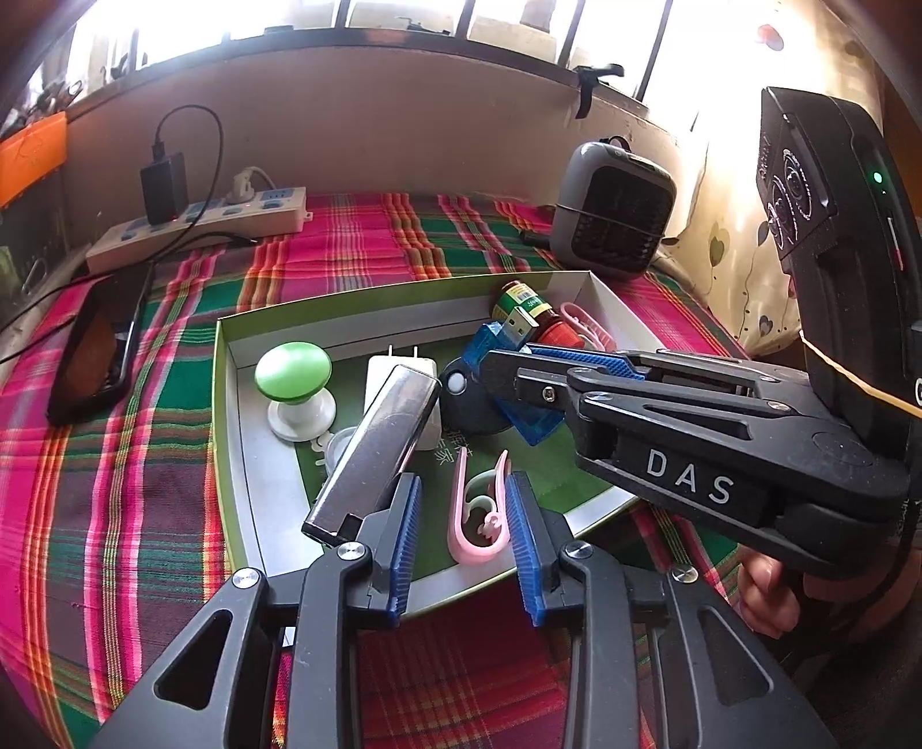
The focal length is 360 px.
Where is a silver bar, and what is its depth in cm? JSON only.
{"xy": [360, 487], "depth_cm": 11.0}
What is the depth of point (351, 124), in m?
0.307
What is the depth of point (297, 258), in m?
0.250
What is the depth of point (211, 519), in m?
0.114
